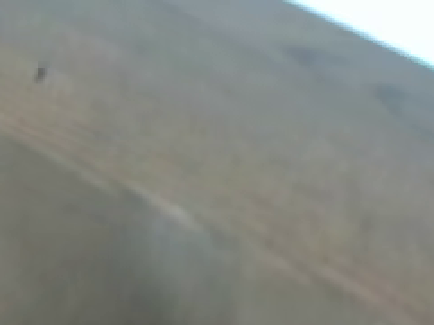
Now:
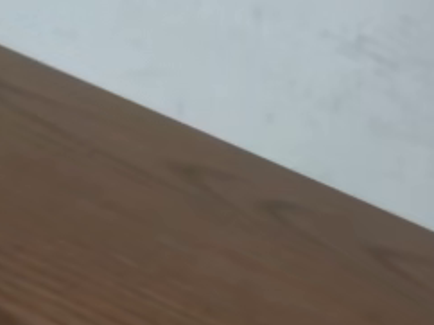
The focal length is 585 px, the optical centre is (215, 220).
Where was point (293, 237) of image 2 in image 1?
[403, 127]
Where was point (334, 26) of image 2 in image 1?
out of view
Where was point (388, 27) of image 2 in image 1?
out of view
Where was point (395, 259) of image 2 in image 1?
out of view
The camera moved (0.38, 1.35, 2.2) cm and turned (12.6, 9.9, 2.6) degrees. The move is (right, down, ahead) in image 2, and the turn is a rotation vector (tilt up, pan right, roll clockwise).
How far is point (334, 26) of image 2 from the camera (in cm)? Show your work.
In image 1: out of view, so can't triangulate
Estimated depth ≈ 54.0 cm
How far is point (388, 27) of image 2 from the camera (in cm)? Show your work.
In image 1: out of view, so can't triangulate
Estimated depth ≈ 53.5 cm
